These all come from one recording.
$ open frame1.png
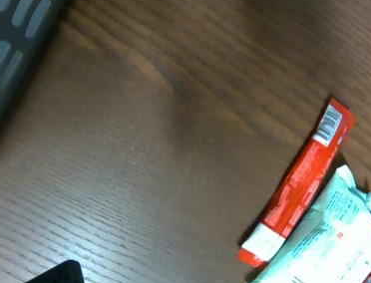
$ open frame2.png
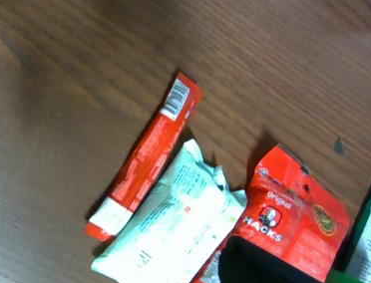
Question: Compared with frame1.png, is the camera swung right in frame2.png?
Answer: yes

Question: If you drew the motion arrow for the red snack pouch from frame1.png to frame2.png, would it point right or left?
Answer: left

